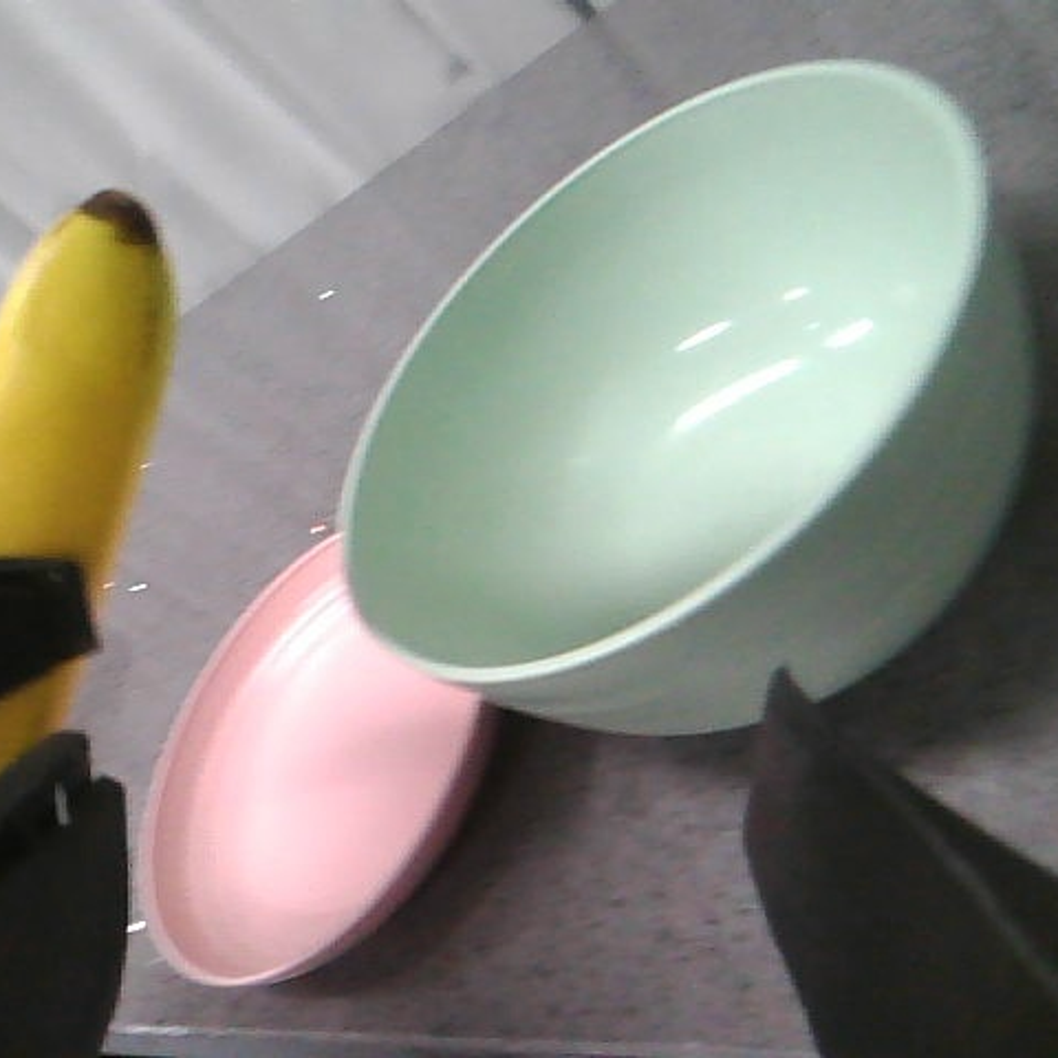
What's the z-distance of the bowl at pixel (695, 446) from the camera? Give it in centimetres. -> about 37 centimetres
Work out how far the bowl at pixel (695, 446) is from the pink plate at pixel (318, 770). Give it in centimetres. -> about 20 centimetres
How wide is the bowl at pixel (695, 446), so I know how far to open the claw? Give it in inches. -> about 6 inches
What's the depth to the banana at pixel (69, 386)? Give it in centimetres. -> about 21 centimetres
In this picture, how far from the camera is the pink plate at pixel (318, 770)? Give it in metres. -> about 0.44 metres
